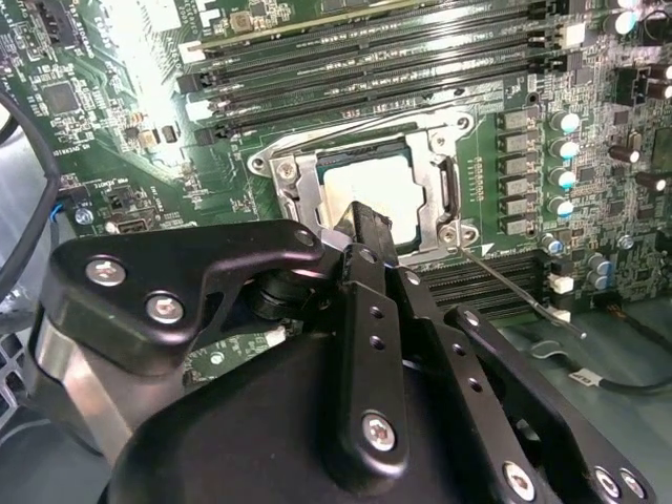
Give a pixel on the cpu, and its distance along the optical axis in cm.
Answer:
(377, 186), 19.1 cm

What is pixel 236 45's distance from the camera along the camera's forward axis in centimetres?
16.8

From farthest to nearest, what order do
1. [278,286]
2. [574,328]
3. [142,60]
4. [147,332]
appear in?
[574,328] > [142,60] > [278,286] > [147,332]

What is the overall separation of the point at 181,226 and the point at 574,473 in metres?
0.185

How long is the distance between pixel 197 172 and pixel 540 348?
0.651 ft

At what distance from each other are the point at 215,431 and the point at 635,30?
8.70 inches

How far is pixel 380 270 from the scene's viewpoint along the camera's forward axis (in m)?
0.122

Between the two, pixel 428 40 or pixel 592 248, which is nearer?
pixel 428 40

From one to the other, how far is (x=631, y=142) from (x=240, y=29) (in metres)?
0.185

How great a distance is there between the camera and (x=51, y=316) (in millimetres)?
67

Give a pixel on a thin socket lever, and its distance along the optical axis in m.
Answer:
(519, 291), 0.221 m

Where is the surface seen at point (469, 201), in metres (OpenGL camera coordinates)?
(0.067, 0.024, -0.205)

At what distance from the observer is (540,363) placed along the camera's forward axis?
21.7cm

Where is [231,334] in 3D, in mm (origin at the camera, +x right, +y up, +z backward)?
(-25, -21, -102)

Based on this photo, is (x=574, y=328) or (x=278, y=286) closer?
(x=278, y=286)

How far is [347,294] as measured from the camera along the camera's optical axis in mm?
97

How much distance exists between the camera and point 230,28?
0.168m

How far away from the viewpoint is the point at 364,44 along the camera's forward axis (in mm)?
171

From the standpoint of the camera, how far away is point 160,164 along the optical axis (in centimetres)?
19.1
